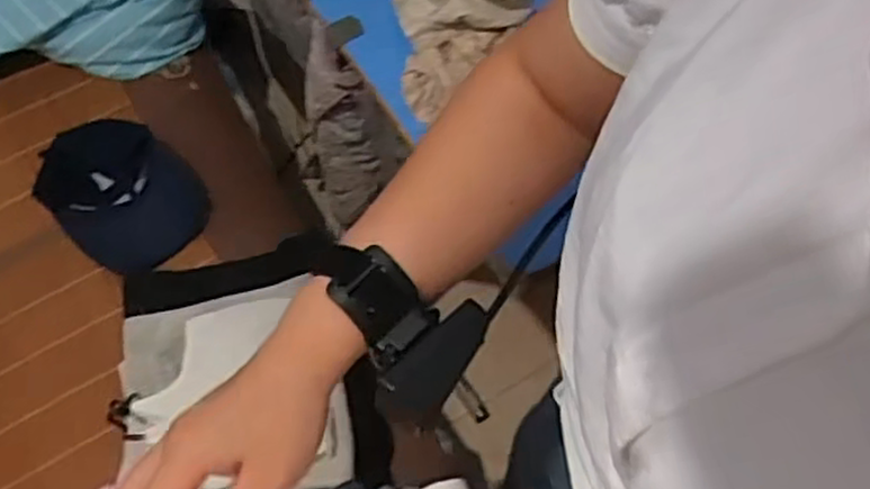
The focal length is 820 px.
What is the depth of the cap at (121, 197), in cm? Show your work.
Opposite edges: (59, 133), (180, 253)
Actual size ~ 22.2 cm
Size in pixels = sqrt((180 - 59)**2 + (253 - 133)**2) = 170 px
Depth = focal length * actual size / size in pixels = 820 * 22.2 / 170 = 107.1 cm
